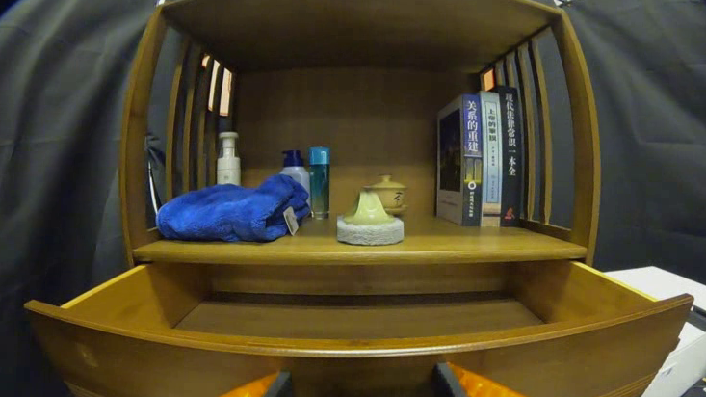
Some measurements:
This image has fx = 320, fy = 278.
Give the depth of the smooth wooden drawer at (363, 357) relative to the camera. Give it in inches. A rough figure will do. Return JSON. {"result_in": 5}
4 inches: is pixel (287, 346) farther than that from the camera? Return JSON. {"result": true}
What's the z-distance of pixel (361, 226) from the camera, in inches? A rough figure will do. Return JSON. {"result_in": 14}
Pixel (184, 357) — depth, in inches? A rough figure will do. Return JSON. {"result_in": 5}
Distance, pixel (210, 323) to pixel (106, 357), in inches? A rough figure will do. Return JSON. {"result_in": 10}
